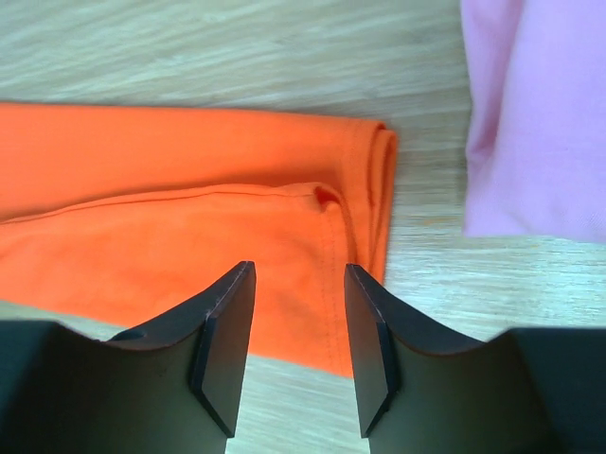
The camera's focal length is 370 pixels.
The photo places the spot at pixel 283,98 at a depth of 21.3 cm.
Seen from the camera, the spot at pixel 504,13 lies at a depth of 14.8 cm.
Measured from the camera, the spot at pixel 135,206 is 27.3 cm away.
